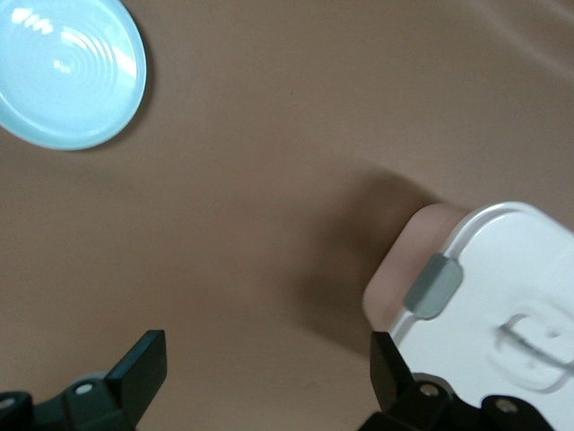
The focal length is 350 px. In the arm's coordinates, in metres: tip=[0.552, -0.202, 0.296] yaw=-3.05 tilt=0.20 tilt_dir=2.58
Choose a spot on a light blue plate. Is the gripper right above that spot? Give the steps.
Light blue plate: at (73, 56)
Spot straight below the gripper: (246, 221)
Offset right in the image ~ -0.181 m
Offset up in the image ~ 0.197 m
Image right, in the arm's axes = (cos(yaw), sin(yaw)) = (cos(-3.05), sin(-3.05)) = (-0.996, -0.091)
Image up, in the arm's axes = (-sin(yaw), cos(yaw)) = (0.091, -0.996)
Move = offset right * image right + offset up * image up = -0.181 * (-0.996, -0.091) + 0.197 * (0.091, -0.996) = (0.198, -0.180) m
Target = tip + move = (0.552, -0.202) + (0.198, -0.180) = (0.750, -0.382) m
Distance to move = sqrt(0.198**2 + (-0.180)**2) = 0.268 m
Lined up (within 0.02 m)? 0.268 >= 0.02, so no
